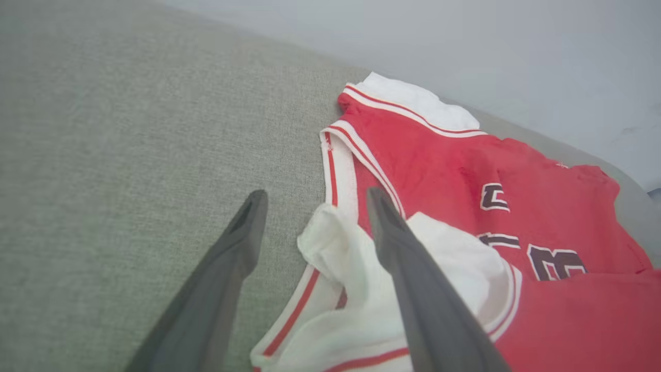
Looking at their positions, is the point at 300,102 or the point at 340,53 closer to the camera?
the point at 300,102

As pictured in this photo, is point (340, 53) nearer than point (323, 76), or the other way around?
point (323, 76)

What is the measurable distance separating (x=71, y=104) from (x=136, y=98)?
3.7 cm

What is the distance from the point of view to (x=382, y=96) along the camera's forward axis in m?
0.256

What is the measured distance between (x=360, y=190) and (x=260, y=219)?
10.3cm

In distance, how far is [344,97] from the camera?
234 mm

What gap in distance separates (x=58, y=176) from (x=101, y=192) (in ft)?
0.080

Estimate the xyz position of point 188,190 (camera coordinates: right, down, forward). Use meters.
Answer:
(-0.081, 0.008, 0.147)

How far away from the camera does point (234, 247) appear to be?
74 millimetres

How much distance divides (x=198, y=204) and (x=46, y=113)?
11.1cm

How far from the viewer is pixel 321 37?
1.439 ft

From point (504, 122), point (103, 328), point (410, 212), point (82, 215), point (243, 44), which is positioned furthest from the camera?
point (504, 122)

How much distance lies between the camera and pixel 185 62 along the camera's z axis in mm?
212

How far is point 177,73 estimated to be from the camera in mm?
200

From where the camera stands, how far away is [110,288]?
11.1cm

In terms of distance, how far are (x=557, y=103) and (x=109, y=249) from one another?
75.8cm

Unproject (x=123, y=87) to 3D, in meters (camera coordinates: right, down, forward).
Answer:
(-0.144, -0.064, 0.175)

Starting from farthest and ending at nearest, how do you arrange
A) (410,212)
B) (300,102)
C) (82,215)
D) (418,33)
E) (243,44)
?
(418,33) → (243,44) → (300,102) → (410,212) → (82,215)

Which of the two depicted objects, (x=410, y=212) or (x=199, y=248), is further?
(x=410, y=212)

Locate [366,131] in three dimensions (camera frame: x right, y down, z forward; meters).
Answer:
(0.032, -0.039, 0.215)

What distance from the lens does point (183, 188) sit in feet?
0.482

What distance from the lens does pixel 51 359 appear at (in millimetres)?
92

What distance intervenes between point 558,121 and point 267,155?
2.336 ft
